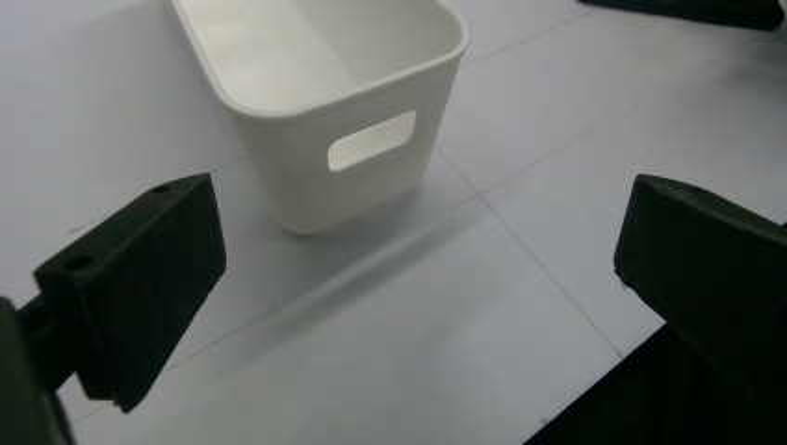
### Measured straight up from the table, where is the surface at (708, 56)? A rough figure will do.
~0.00 meters

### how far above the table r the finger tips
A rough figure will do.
~0.10 meters

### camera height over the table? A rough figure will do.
~0.19 meters

